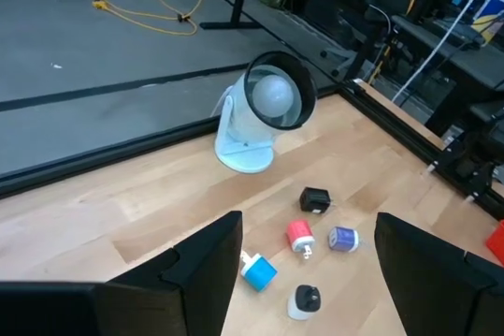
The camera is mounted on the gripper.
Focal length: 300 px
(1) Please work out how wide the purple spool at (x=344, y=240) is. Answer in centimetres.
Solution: About 4.4 cm, judging by the image.
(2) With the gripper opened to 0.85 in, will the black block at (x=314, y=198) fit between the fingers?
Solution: Nope.
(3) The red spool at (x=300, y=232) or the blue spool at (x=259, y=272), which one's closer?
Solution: The blue spool is closest.
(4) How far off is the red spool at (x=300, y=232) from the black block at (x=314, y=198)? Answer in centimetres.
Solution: Estimated: 7.4 cm.
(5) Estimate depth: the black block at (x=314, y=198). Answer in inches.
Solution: 18.9 in or so.
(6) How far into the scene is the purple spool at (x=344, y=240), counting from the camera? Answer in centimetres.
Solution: It's roughly 44.9 cm from the lens.
